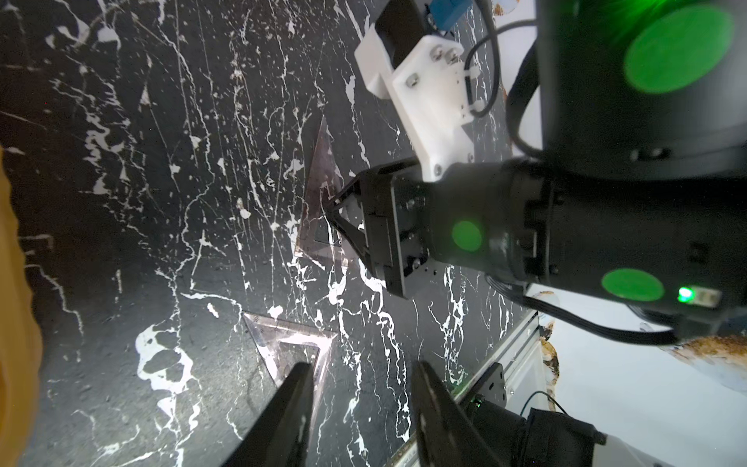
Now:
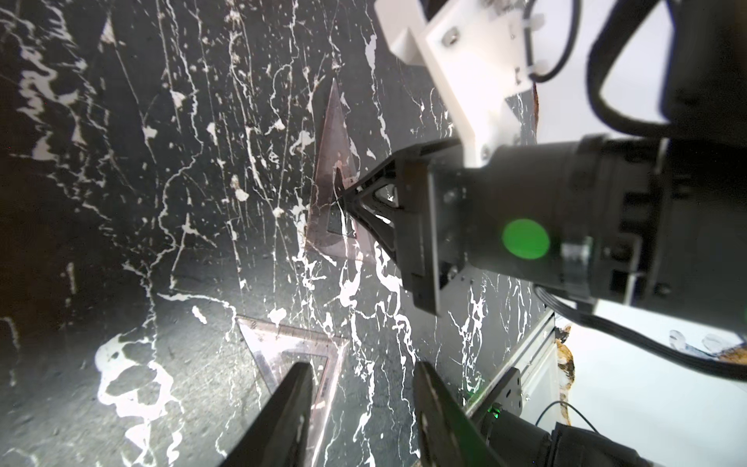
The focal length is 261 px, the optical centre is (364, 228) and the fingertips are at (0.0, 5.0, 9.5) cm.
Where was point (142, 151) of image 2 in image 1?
[169, 183]
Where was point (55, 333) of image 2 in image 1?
[107, 323]
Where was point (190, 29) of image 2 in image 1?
[204, 88]
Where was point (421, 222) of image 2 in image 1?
[388, 224]
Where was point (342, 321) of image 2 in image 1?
[331, 317]
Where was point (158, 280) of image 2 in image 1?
[182, 282]
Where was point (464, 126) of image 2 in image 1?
[420, 150]
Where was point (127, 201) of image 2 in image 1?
[158, 222]
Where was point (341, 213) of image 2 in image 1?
[328, 226]
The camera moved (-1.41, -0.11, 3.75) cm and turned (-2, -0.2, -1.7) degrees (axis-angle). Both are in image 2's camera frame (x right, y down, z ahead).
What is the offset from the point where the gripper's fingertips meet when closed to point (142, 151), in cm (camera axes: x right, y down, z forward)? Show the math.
Same point in image 1: (169, 183)
Lens distortion: small
Without the rotation = (169, 183) rotated by (2, 0.2, 1.7) degrees = (171, 168)
Parallax in x = 171 - 142 = 29 px
Pixels from centre = 171 - 364 = -193 px
Depth = (focal length · move right - pixels from centre · move ahead) / parallax = (261 · (-1.41) - (-193) · 3.75) / 29 = (-368.01 - (-723.75)) / 29 = 355.74 / 29 = 12.3 cm
Right of the camera ≈ -10.5 cm
Down from the camera ≈ -3.4 cm
From the fingertips = (right, down, depth) - fingertips = (-10.5, -3.4, 12.3) - (0.0, 5.0, 9.5) = (-10.5, -8.4, 2.8) cm
Between the fingers? no
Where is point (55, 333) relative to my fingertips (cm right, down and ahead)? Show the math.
Same point in image 1: (107, 323)
Lens distortion: small
Without the rotation = (107, 323) rotated by (2, 0.2, 1.7) degrees = (109, 305)
Parallax in x = 109 - 55 = 54 px
Pixels from centre = 109 - 364 = -255 px
Depth = (focal length · move right - pixels from centre · move ahead) / parallax = (261 · (-1.41) - (-255) · 3.75) / 54 = (-368.01 - (-956.25)) / 54 = 588.24 / 54 = 10.9 cm
Right of the camera ≈ -13.0 cm
Down from the camera ≈ 4.1 cm
From the fingertips = (right, down, depth) - fingertips = (-13.0, 4.1, 10.9) - (0.0, 5.0, 9.5) = (-13.0, -0.9, 1.4) cm
Between the fingers? no
